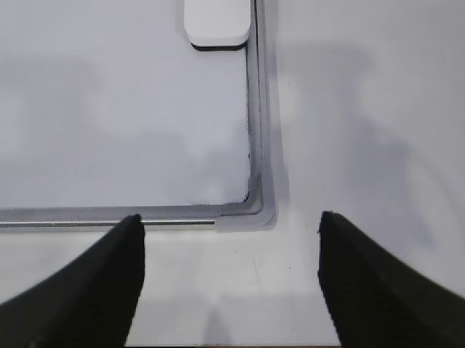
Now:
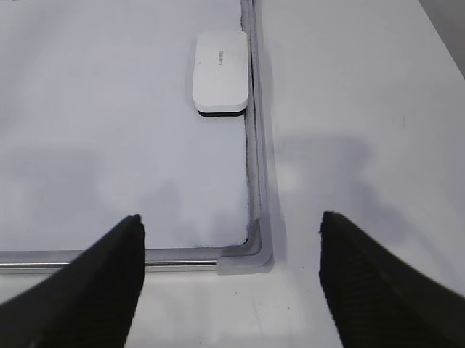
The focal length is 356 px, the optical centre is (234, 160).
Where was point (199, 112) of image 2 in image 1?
[193, 45]
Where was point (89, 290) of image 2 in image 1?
on the gripper
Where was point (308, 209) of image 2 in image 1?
[315, 161]
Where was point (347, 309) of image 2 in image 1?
on the gripper
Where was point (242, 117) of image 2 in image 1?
[242, 51]
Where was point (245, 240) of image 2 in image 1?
[246, 197]
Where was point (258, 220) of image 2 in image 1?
[260, 174]
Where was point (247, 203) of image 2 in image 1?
[248, 155]
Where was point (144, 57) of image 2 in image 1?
out of view
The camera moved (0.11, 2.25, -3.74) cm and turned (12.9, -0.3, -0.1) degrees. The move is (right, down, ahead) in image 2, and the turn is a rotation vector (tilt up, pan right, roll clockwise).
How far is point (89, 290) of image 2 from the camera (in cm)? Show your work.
In image 1: it moves with the camera, so can't triangulate
Depth ≈ 7.8 cm
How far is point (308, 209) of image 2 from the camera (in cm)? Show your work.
In image 1: (315, 161)
Lens distortion: small
Corrected for the turn = (315, 161) rotated by (-12.9, 0.3, 0.1) degrees = (319, 243)
Disparity in y = 243 - 209 = 34 px
Pixels from centre = 243 - 160 = 83 px
Depth = (focal length * move down - pixels from centre * move ahead) / disparity = (356 * 2.25 - 83 * (-3.74)) / 34 = (801 - (-310.42)) / 34 = 1111.42 / 34 = 32.7 cm
